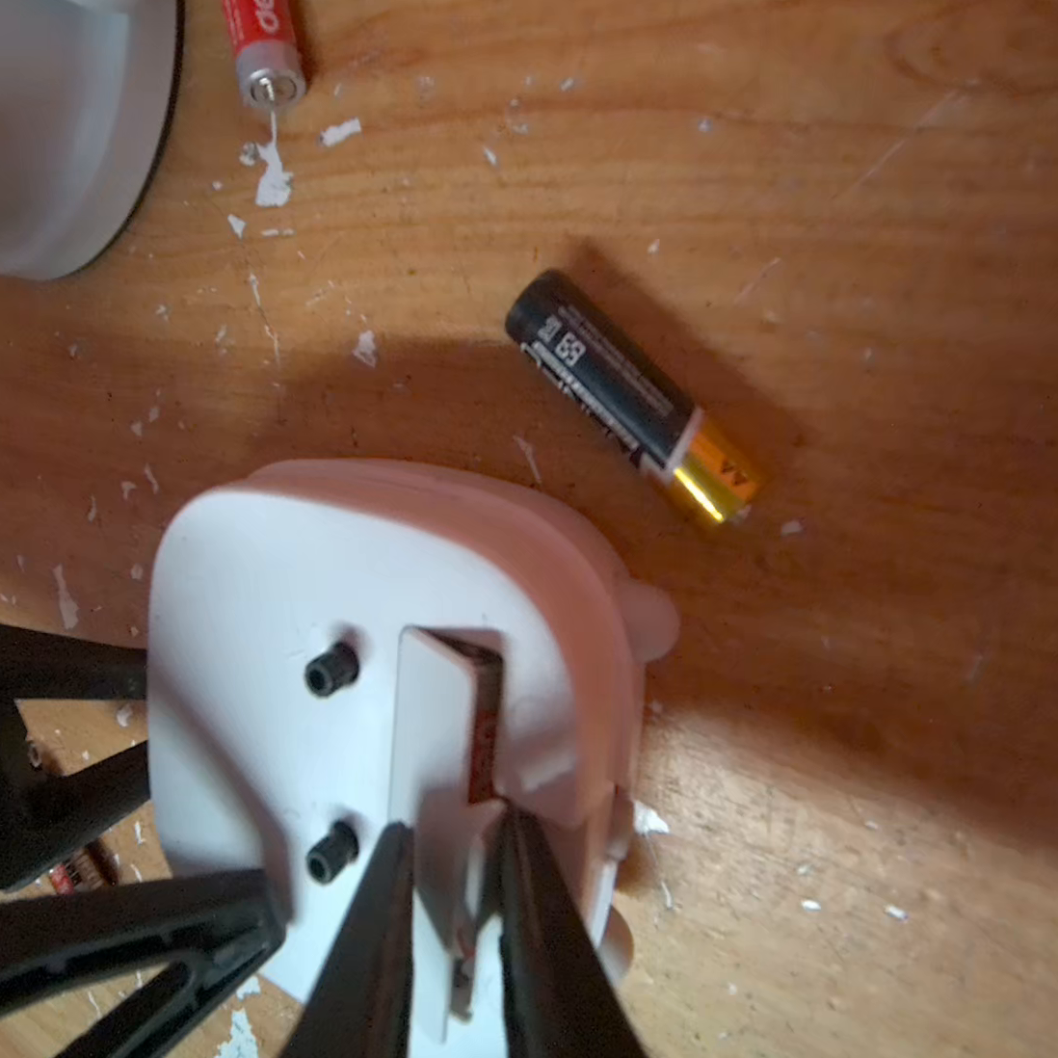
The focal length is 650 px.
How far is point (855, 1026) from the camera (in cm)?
11.2
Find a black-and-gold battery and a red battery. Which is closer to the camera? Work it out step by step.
Black-and-gold battery: pixel (562, 330), depth ≈ 10.7 cm
Red battery: pixel (273, 85), depth ≈ 13.5 cm
Comparison: 10.7 < 13.5
Answer: black-and-gold battery
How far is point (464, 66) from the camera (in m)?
0.124
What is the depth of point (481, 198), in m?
0.126
